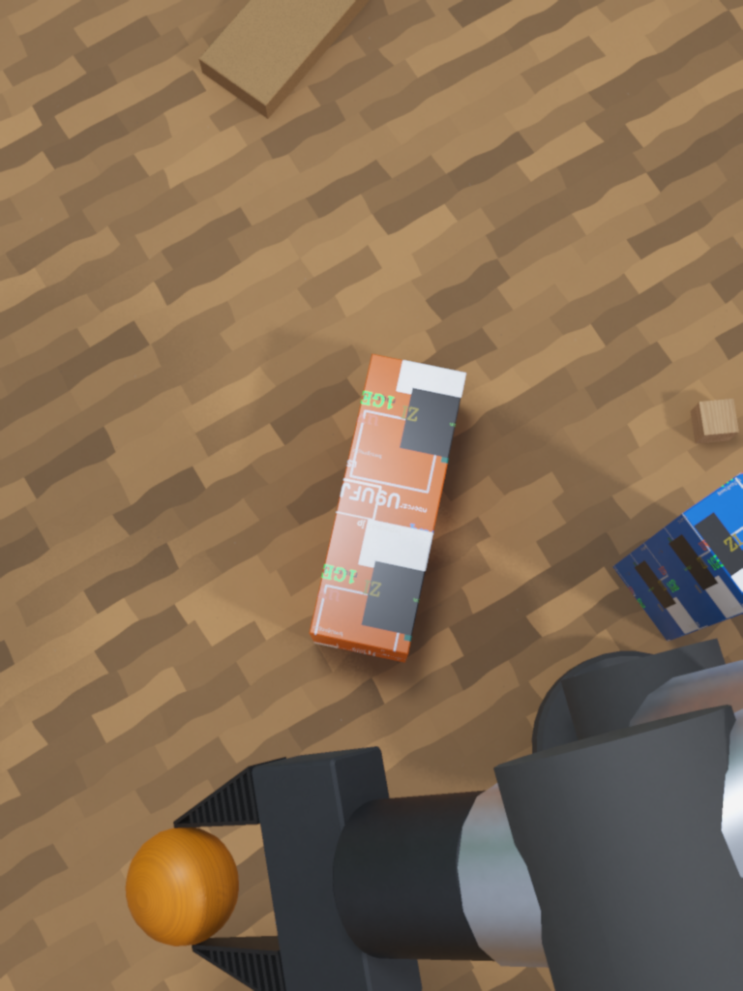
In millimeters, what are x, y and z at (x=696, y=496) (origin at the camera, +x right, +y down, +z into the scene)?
(251, 1, 924)

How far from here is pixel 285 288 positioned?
3.150 ft

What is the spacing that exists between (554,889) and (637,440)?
522mm

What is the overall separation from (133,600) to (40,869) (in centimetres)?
20.5

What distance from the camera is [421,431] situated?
0.85 m

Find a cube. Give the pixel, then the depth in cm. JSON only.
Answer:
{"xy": [714, 421], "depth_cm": 90.9}

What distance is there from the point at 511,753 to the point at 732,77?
1.924 ft

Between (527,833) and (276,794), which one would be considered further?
(276,794)

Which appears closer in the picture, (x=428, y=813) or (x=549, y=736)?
(x=428, y=813)

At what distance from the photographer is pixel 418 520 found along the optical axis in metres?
0.84

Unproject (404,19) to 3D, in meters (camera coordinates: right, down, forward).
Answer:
(0.028, -0.402, 1.010)

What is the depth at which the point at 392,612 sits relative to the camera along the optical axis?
32.53 inches

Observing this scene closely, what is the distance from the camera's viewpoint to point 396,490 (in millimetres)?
844

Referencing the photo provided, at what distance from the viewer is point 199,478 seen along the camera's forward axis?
927 millimetres

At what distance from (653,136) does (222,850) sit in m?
0.67

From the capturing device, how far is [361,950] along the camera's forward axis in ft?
1.86

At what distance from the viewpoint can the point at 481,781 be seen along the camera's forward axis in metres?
0.88

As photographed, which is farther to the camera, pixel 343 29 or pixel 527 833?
pixel 343 29
